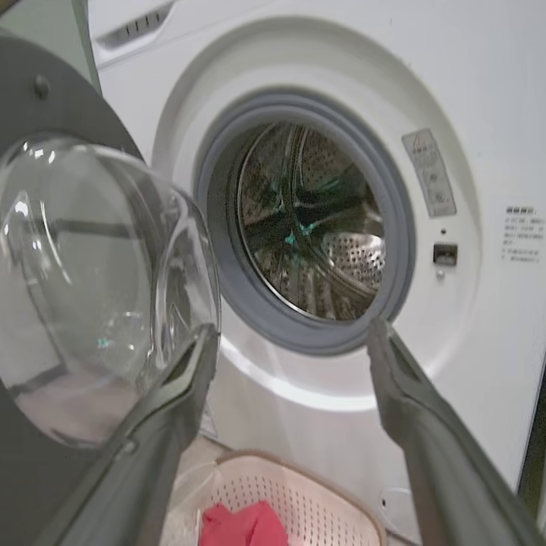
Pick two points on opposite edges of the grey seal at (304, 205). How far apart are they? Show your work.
Actual span: about 33.3 cm
Endpoints: (272, 90), (345, 353)
Span in pixels = sqrt((345 - 272)^2 + (353 - 90)^2) = 273 px
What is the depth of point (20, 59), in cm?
23.5
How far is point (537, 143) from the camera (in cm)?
27.6
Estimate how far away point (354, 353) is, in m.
0.49
